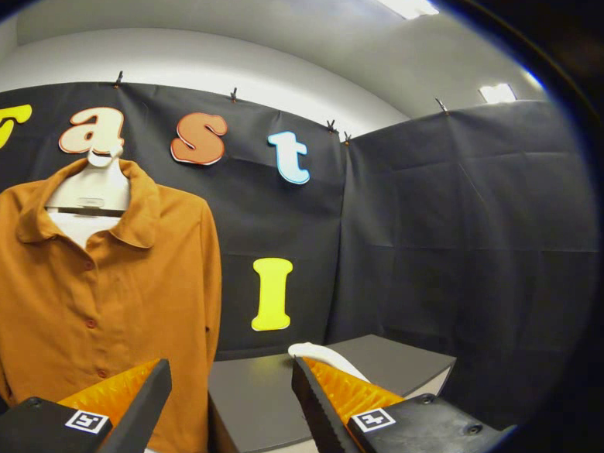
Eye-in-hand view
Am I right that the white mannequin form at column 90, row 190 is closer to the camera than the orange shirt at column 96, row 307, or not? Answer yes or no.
No.
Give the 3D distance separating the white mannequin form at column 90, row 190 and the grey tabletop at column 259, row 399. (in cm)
Around 48.1 cm.
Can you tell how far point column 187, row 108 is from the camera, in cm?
The depth is 86.6 cm.
